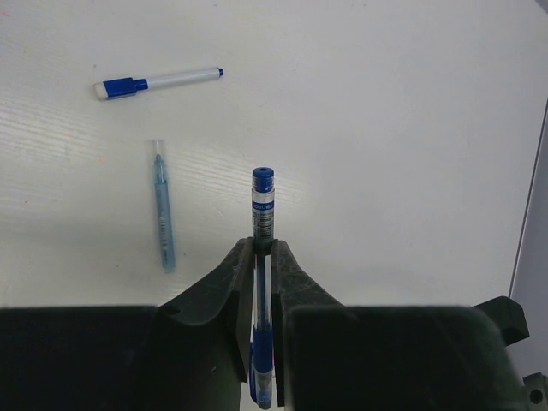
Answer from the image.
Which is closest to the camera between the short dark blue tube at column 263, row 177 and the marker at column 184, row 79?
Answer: the short dark blue tube
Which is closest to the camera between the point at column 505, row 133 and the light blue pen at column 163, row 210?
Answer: the light blue pen at column 163, row 210
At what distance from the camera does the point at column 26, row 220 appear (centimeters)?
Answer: 25.4 centimeters
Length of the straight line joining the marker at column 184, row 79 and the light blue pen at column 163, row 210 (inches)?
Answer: 4.7 inches
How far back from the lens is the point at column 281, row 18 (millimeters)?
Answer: 341 millimeters
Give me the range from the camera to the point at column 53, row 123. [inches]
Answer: 10.1 inches
